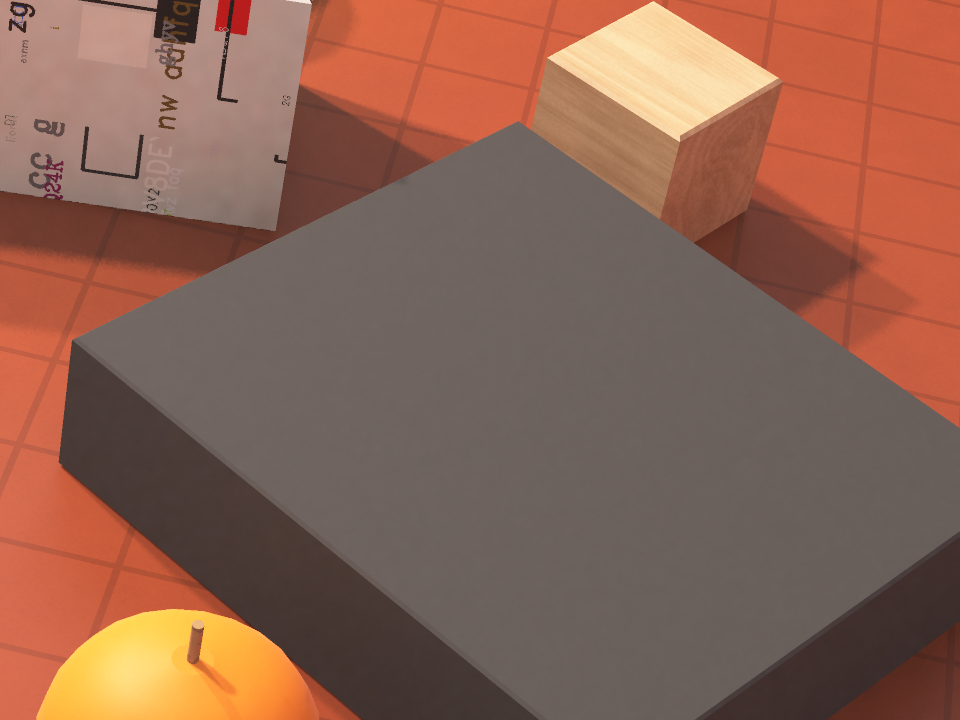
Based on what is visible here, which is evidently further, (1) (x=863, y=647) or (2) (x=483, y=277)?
(2) (x=483, y=277)

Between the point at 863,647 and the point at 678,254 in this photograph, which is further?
the point at 678,254

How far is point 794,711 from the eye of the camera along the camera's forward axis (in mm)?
695

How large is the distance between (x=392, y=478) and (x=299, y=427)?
0.084ft

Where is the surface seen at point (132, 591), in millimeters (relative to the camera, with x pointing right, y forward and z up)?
(-80, 710, -53)

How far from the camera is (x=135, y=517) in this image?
0.723 metres

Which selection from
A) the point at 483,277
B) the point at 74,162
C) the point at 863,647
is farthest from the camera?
the point at 74,162

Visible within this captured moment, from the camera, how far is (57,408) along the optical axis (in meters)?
0.753

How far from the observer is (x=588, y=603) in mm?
674

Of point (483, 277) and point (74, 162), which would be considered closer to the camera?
point (483, 277)

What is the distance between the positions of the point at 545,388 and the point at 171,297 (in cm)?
9.1

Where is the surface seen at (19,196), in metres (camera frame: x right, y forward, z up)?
(-0.122, 0.814, 0.043)

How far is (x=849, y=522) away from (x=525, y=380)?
83 mm

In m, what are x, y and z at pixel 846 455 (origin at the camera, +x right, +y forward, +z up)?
(0.087, 0.727, -0.023)

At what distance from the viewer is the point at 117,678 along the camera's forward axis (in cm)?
61.7

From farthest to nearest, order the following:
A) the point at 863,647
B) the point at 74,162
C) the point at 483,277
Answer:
the point at 74,162
the point at 483,277
the point at 863,647

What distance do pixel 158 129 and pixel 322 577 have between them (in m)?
0.168

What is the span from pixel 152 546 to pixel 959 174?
29.4 cm

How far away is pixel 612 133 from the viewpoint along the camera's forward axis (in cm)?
82.0

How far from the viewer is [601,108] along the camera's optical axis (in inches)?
32.24

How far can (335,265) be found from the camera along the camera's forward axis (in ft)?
2.458

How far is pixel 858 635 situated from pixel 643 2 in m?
0.297

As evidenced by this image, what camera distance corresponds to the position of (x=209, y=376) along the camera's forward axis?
0.710 m
